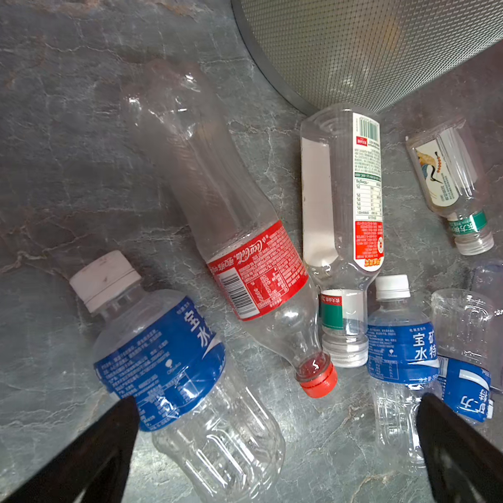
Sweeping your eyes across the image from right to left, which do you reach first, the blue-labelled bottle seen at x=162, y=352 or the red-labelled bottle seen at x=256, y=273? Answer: The red-labelled bottle
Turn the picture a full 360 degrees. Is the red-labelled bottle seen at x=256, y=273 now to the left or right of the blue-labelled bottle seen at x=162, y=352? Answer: Right
